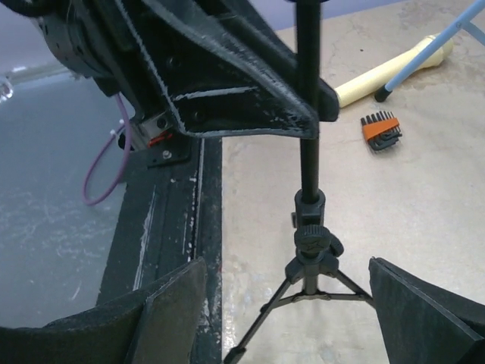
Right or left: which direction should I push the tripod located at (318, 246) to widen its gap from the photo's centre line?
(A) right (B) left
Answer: A
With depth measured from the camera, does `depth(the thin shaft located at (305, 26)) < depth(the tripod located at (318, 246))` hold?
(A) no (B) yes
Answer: B
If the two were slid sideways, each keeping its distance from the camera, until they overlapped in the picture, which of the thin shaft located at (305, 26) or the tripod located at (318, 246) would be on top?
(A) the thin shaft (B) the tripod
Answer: A
